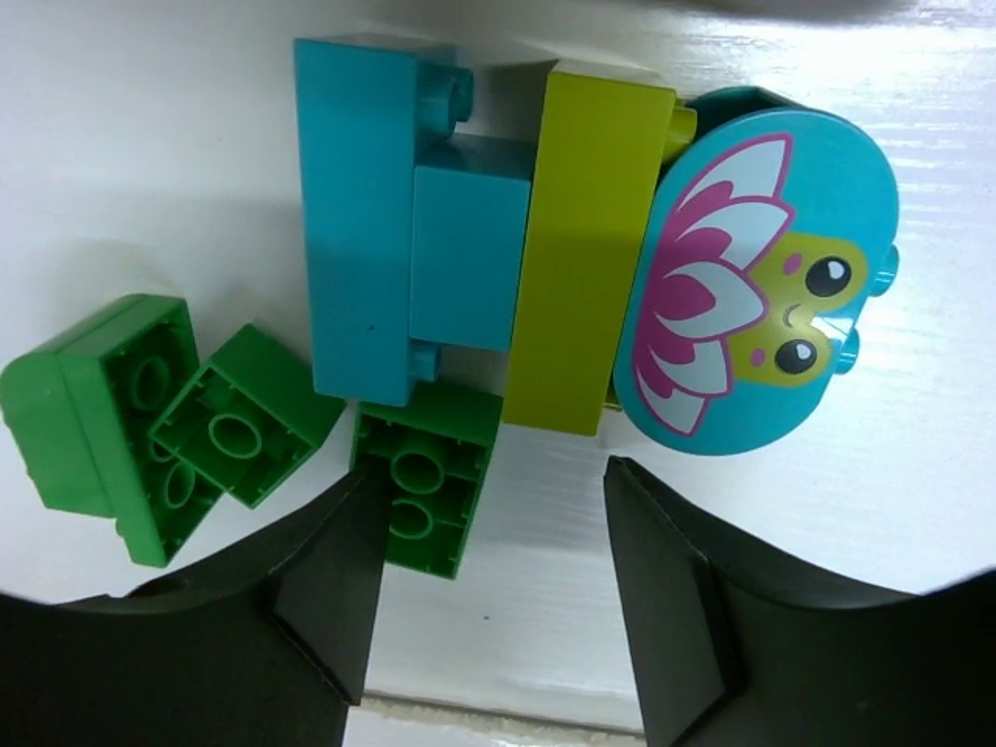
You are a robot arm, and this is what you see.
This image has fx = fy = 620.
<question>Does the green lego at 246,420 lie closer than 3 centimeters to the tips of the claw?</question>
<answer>no</answer>
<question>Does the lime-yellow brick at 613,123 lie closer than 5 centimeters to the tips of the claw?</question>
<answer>no</answer>
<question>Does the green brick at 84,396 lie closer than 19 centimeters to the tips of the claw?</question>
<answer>yes</answer>
